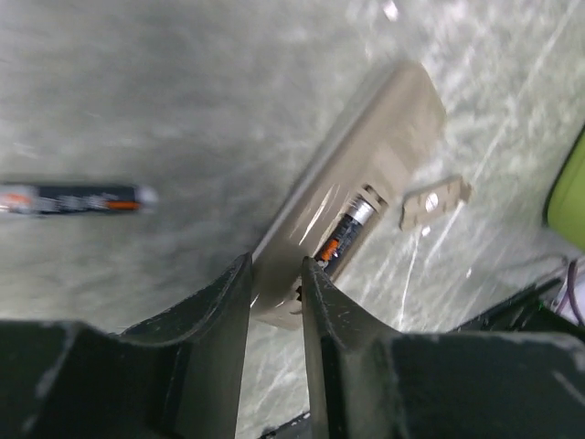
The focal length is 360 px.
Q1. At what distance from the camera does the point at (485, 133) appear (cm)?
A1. 23.1 centimetres

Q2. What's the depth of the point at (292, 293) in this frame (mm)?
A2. 162 millimetres

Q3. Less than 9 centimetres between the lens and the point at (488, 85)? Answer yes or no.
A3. no

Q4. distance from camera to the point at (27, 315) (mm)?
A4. 119 millimetres

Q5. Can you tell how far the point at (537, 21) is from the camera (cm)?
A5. 21.0 centimetres

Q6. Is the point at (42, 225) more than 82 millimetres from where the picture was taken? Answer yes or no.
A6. yes

